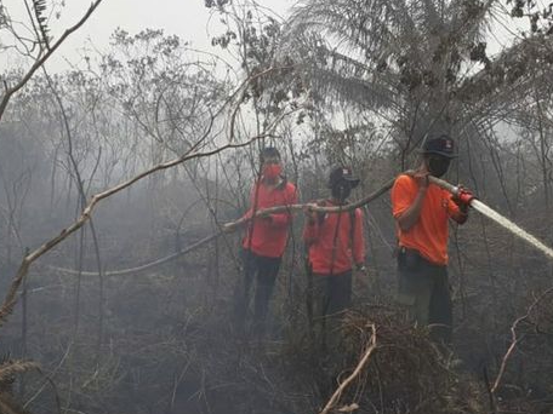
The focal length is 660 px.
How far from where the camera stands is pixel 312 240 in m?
5.62

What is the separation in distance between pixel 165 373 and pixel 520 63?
13.2ft

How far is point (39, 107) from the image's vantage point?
613 inches

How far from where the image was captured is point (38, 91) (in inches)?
578

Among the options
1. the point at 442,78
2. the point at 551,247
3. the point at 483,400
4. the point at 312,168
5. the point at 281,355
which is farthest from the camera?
the point at 312,168

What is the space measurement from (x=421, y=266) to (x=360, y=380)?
4.79 feet

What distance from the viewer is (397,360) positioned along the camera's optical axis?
3.42 metres

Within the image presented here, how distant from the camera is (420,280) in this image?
448 centimetres

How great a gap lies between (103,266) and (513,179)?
651cm

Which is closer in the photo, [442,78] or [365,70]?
[442,78]

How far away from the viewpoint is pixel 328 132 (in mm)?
7509

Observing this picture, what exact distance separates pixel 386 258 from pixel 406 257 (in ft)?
12.9

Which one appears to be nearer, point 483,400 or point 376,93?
point 483,400

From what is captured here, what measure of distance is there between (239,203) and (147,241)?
13.3 feet

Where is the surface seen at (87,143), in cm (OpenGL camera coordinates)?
(-441, 151, -1586)

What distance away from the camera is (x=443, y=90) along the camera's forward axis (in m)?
6.28

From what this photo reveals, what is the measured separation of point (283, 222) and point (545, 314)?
2446 mm

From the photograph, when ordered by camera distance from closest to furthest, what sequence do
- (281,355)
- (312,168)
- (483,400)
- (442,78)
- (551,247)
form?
(483,400)
(281,355)
(442,78)
(551,247)
(312,168)

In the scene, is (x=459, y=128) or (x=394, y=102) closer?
(x=459, y=128)

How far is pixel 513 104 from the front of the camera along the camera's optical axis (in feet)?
25.6

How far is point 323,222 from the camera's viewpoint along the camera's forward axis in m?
5.56

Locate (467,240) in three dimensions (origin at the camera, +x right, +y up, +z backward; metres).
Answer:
(2.29, -0.40, -7.85)

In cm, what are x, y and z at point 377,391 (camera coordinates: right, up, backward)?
(54, -98, -354)
